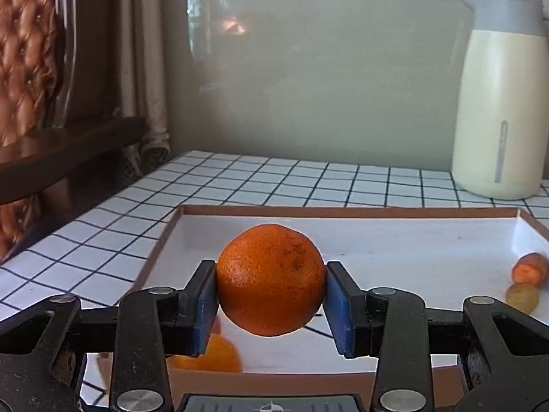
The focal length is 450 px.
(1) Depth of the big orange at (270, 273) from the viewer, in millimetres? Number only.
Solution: 130
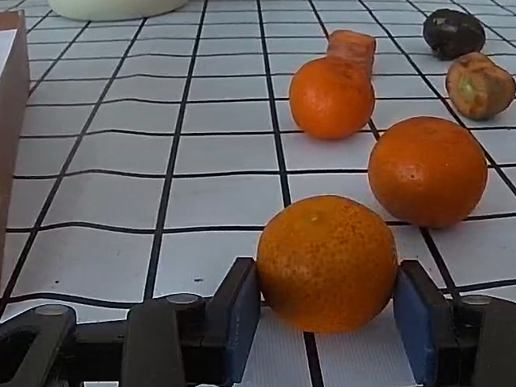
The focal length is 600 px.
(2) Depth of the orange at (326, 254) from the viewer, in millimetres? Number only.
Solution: 140
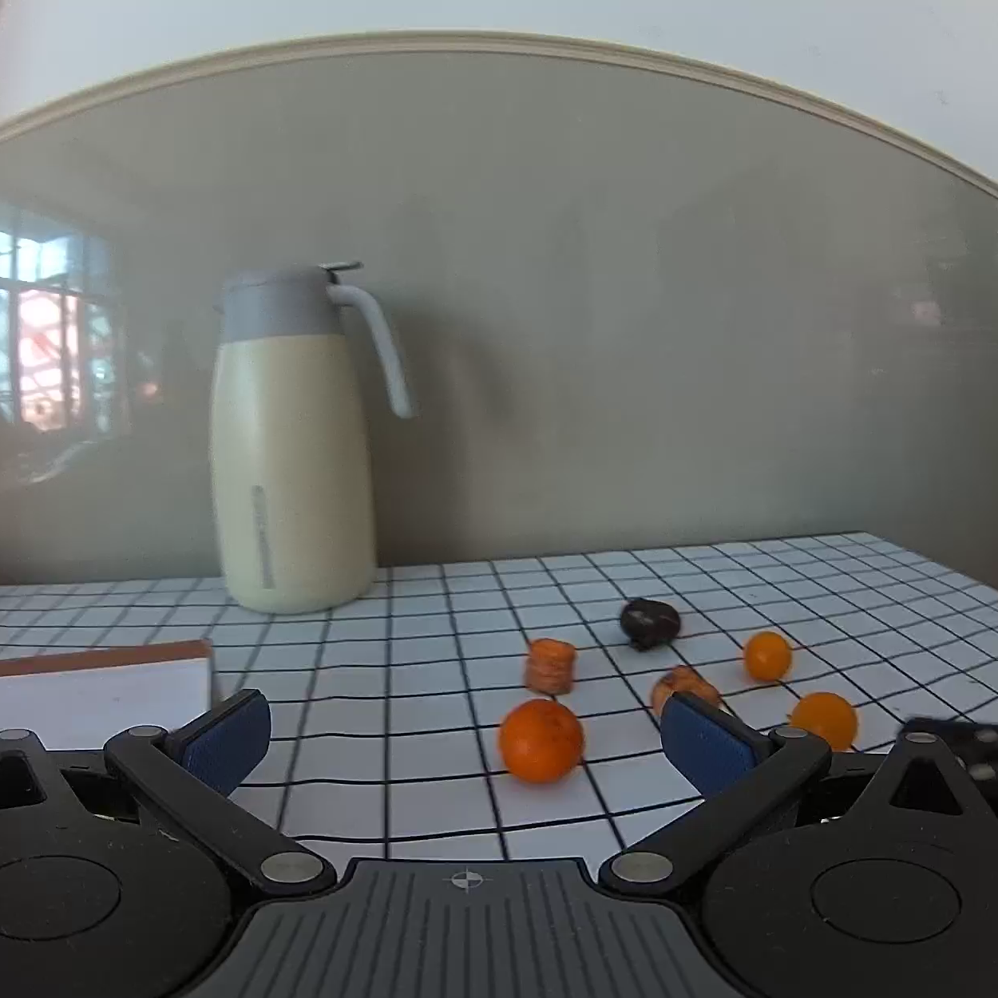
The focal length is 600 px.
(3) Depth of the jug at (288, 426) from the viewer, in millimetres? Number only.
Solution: 428
